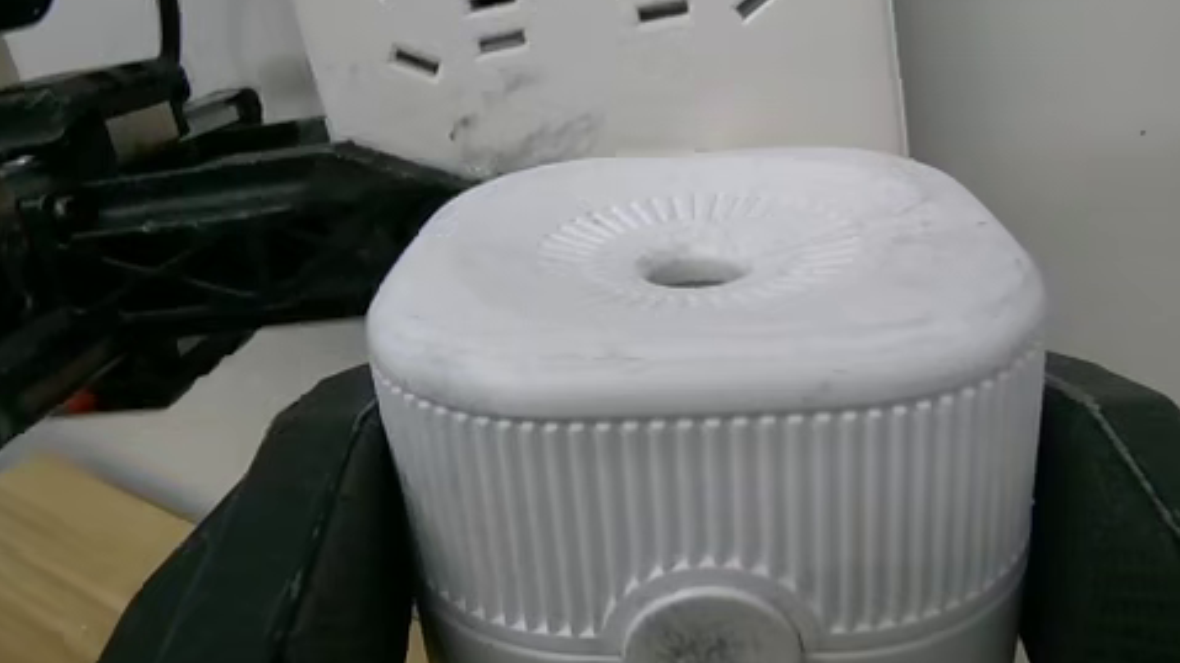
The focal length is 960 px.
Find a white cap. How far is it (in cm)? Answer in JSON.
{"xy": [710, 400], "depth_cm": 6.5}
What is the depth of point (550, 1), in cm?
13.2
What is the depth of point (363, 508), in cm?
7.4
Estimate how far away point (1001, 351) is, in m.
0.07
